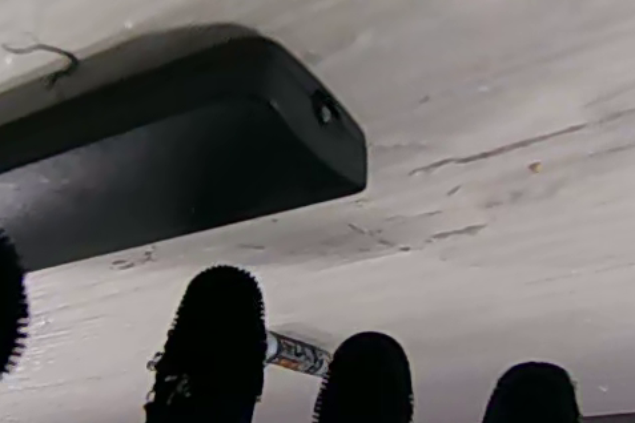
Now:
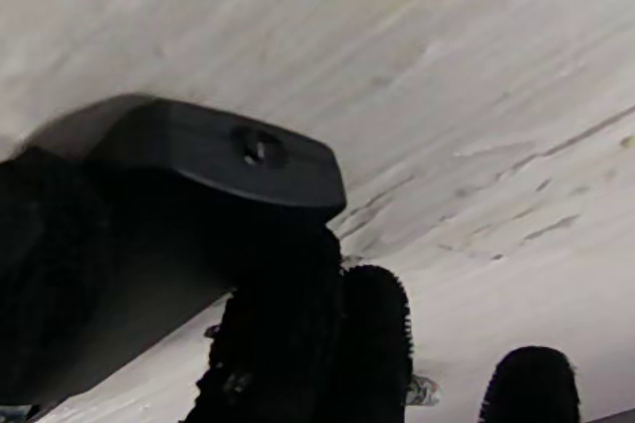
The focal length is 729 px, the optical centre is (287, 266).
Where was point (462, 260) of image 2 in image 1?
[372, 244]
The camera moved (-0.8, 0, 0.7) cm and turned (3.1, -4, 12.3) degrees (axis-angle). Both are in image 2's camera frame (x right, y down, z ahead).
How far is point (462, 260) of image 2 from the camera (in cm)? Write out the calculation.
Match in image 1: (372, 244)
Lens distortion: small
Without the rotation = (372, 244) rotated by (-3.1, 4, -12.3) degrees = (421, 260)
Parallax in x = 421 - 462 = -41 px
Pixels from centre = 421 - 287 = 134 px
Depth = (focal length · move right - pixels from centre · move ahead) / parallax = (729 · (-0.8) - 134 · 0.7) / (-41) = (-583.2 - 93.8) / (-41) = -677 / (-41) = 16.5 cm
